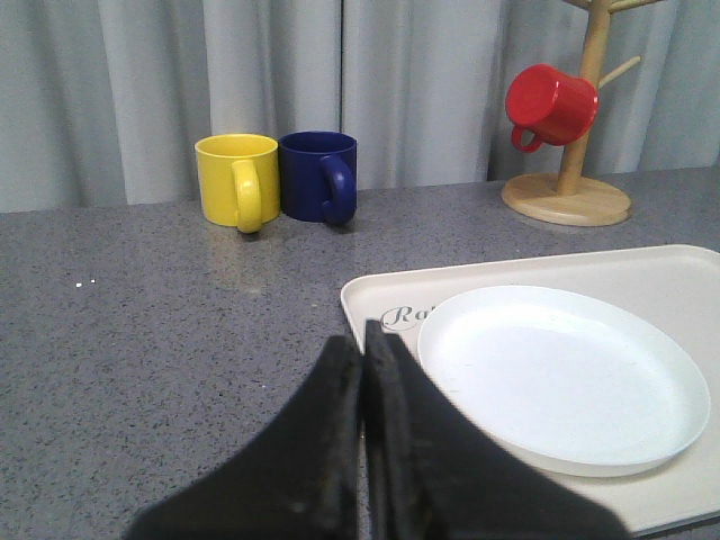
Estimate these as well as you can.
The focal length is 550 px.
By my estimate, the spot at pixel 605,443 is 33 centimetres from the camera.
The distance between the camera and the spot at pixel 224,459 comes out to 32 centimetres.
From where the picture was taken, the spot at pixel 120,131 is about 62 centimetres away.
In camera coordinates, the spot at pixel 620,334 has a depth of 41 centimetres.
